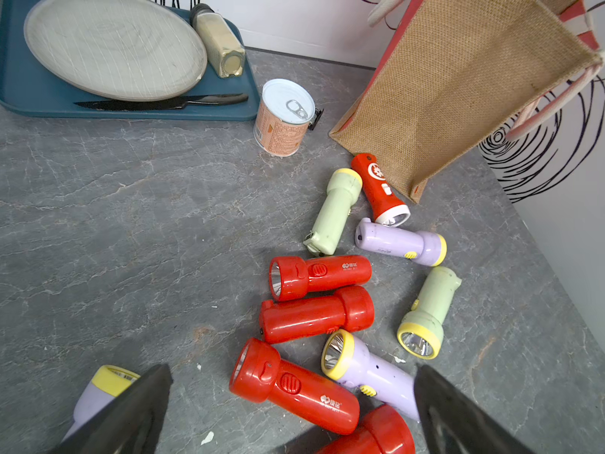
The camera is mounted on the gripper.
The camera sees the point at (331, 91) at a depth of 49.2 centimetres.
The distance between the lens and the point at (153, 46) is 35.8 centimetres.
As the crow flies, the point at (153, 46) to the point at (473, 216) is 59.0 centimetres.
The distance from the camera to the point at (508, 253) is 47.4 centimetres.
